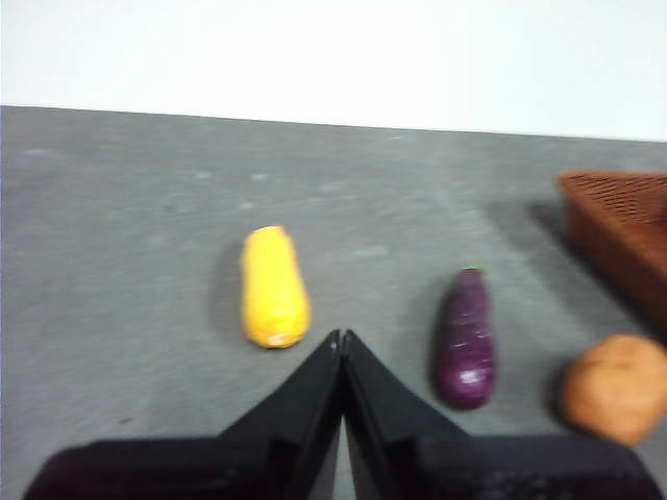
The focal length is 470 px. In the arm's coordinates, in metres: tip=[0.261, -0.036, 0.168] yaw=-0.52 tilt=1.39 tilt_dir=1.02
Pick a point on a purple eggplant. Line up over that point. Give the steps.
Purple eggplant: at (464, 359)
Going straight down, the gripper lands: below the image
Offset right in the image ≈ 0.095 m
Offset up in the image ≈ 0.122 m
Image right, in the arm's axes = (cos(yaw), sin(yaw)) = (cos(-0.52), sin(-0.52)) = (0.868, -0.497)
Image up, in the arm's axes = (-sin(yaw), cos(yaw)) = (0.497, 0.868)
Move = offset right * image right + offset up * image up = 0.095 * (0.868, -0.497) + 0.122 * (0.497, 0.868) = (0.143, 0.059) m
New position = tip + move = (0.261, -0.036) + (0.143, 0.059) = (0.404, 0.023) m
Length of the move = sqrt(0.143^2 + 0.059^2) = 0.155 m
Lined up already (within 0.02 m)? 0.155 >= 0.02, so no
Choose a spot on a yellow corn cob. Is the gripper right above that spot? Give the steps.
Yellow corn cob: at (276, 306)
Going straight down, the gripper lands: below the image
Offset right in the image ≈ -0.028 m
Offset up in the image ≈ 0.157 m
Image right, in the arm's axes = (cos(yaw), sin(yaw)) = (cos(-0.52), sin(-0.52)) = (0.868, -0.497)
Image up, in the arm's axes = (-sin(yaw), cos(yaw)) = (0.497, 0.868)
Move = offset right * image right + offset up * image up = -0.028 * (0.868, -0.497) + 0.157 * (0.497, 0.868) = (0.054, 0.150) m
New position = tip + move = (0.261, -0.036) + (0.054, 0.150) = (0.315, 0.114) m
Length of the move = sqrt(0.054^2 + 0.150^2) = 0.159 m
Lined up (within 0.02 m)? 0.159 >= 0.02, so no
